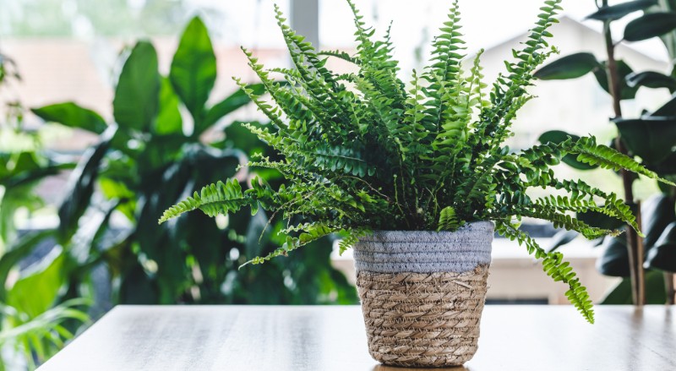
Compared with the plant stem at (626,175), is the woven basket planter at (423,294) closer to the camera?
Yes
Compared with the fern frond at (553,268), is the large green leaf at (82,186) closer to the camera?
No
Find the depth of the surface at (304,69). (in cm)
121.5
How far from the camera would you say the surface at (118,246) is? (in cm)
226.2
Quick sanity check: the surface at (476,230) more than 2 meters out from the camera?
No
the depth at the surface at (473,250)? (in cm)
123.0
